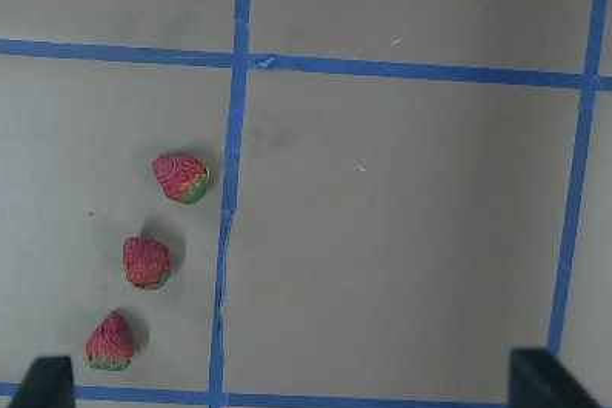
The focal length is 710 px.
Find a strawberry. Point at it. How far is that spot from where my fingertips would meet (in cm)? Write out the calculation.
Where the fingertips would meet: pixel (287, 369), depth ≈ 16.0 cm
Strawberry: pixel (180, 174), depth ≈ 45.3 cm
Forward = object depth − fingertip depth = 45.3 − 16.0 = 29.3 cm
Right of the fingertips ≈ -4.5 cm
Down from the fingertips ≈ -1.8 cm
Distance = √(forward² + right² + down²) = √(29.3² + (-4.5)² + (-1.8)²) = 29.7 cm
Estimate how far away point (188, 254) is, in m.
0.488
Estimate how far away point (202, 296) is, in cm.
49.3
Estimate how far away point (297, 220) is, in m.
0.487
